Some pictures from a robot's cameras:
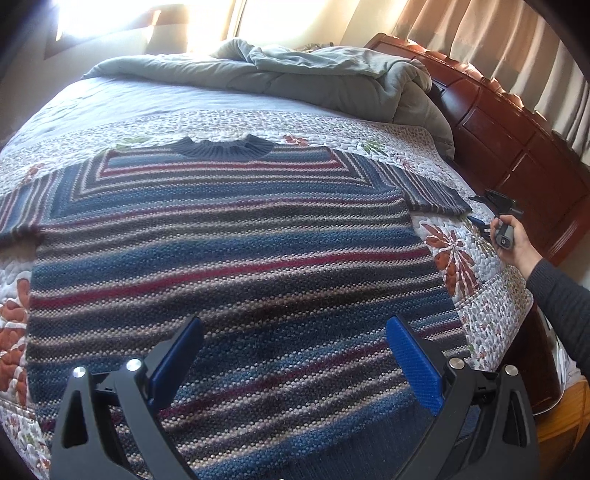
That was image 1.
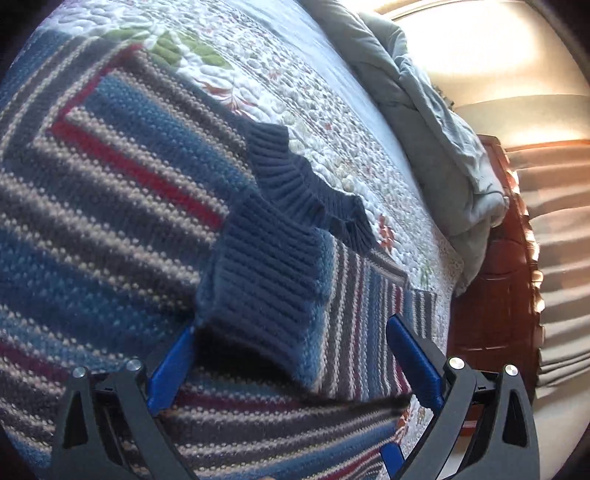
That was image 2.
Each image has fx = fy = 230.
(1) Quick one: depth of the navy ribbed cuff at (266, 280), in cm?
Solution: 11.9 centimeters
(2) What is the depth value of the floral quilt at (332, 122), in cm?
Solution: 26.9 centimeters
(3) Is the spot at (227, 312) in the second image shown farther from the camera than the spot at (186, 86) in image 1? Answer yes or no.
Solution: no
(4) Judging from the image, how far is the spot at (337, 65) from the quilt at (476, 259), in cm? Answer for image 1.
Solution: 76.9 centimeters
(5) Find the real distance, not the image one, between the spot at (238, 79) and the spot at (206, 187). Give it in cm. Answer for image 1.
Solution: 67.4 centimeters
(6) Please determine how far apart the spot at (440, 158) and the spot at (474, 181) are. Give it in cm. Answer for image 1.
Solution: 23.1 centimeters
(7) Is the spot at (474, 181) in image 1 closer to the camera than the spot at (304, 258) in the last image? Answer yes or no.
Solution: no
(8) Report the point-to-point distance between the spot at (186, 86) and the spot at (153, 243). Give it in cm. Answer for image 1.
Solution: 81.9 centimeters
